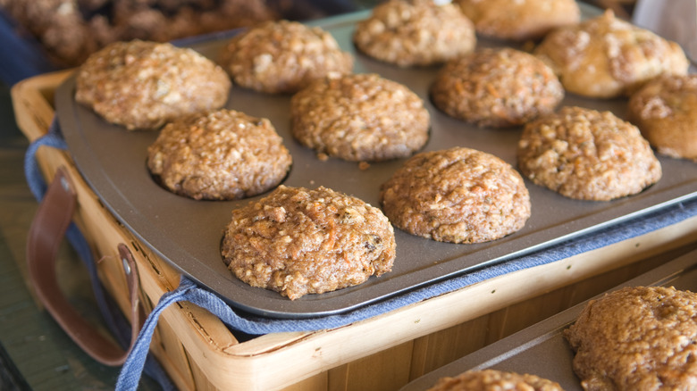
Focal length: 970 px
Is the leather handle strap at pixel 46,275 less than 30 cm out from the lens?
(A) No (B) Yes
A
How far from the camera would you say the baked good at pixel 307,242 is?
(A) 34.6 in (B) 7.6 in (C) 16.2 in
C
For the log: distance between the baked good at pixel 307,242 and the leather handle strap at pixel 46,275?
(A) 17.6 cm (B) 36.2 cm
A
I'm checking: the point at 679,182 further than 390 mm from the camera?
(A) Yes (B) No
A
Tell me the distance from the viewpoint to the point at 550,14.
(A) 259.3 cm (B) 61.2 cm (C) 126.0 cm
B
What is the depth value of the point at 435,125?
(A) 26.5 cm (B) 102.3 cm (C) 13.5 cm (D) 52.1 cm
D
